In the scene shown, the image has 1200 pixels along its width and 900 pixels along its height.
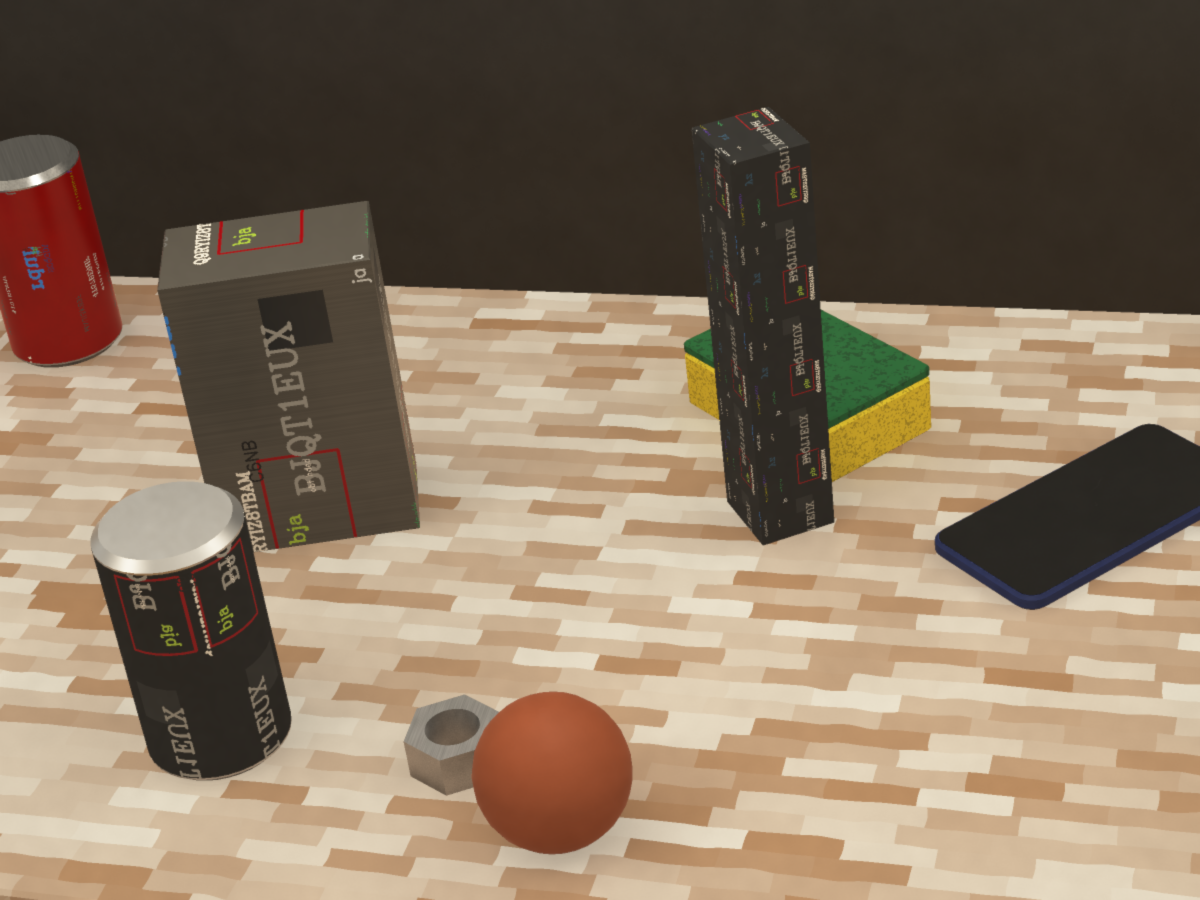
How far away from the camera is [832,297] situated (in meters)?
1.54

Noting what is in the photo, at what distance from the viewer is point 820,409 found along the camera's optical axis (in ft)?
3.65

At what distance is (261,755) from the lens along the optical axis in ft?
3.40

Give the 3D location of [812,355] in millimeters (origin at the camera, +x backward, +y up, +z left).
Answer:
(-1094, 44, -100)

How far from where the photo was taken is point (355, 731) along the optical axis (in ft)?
3.46

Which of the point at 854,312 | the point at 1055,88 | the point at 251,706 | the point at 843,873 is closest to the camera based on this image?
the point at 843,873

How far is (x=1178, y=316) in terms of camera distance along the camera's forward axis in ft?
4.19

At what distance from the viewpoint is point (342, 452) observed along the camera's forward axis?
3.790 feet

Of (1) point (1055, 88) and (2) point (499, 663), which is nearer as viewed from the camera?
(2) point (499, 663)

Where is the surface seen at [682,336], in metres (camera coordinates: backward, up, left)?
(-1.316, 0.064, -0.047)

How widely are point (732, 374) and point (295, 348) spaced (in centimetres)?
21.0

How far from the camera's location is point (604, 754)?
944 millimetres

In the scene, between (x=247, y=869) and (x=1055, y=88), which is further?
(x=1055, y=88)

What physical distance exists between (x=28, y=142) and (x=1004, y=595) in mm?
624

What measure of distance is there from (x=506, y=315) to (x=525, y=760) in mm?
468

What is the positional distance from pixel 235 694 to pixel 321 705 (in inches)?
2.70

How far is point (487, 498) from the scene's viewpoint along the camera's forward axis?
120.1cm

